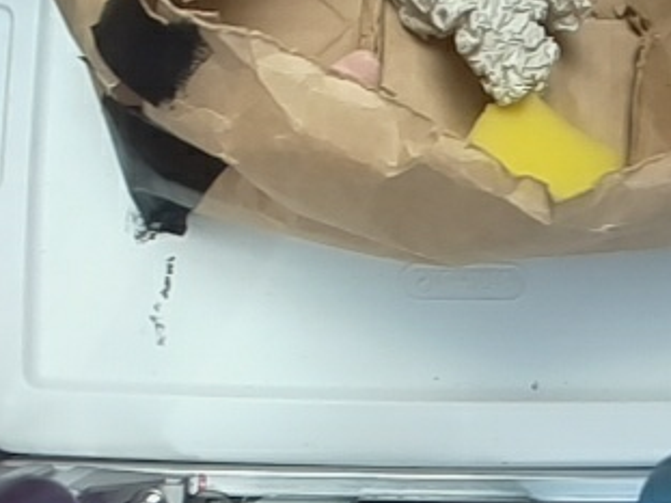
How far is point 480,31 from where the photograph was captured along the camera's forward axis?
0.795 feet

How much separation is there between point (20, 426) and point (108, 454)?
3.9 centimetres

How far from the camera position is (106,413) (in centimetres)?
28.6

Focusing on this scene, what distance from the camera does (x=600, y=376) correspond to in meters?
0.282

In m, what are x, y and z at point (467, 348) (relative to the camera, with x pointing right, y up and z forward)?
(0.053, -0.039, 0.285)

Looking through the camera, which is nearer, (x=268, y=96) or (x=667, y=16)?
(x=268, y=96)

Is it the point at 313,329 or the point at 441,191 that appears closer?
the point at 441,191

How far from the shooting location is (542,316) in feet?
0.936

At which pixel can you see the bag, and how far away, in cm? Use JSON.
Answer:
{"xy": [272, 186], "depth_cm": 19.1}

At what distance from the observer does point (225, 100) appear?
17.7 cm

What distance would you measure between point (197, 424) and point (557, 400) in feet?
0.475

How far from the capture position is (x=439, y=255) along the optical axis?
19.1cm

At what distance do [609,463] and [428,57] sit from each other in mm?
179

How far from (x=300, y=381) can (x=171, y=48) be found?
0.504 feet

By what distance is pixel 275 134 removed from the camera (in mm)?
176

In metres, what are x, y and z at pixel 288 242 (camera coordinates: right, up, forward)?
(-0.019, 0.004, 0.292)

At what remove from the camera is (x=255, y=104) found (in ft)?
0.573
